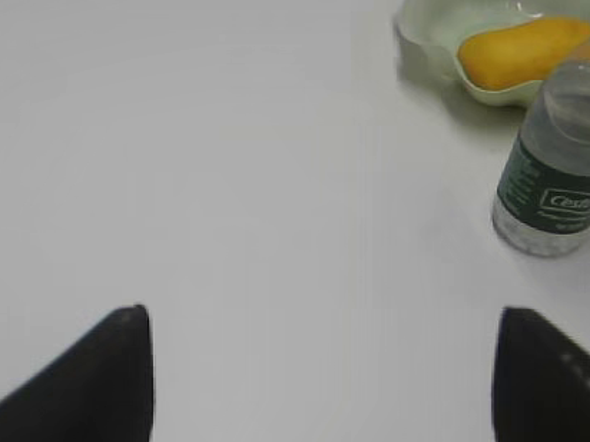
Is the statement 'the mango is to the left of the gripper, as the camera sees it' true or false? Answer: false
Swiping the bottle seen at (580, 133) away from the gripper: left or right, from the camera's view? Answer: right
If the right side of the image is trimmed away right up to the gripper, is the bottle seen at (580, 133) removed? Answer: yes
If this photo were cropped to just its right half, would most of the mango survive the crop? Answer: yes
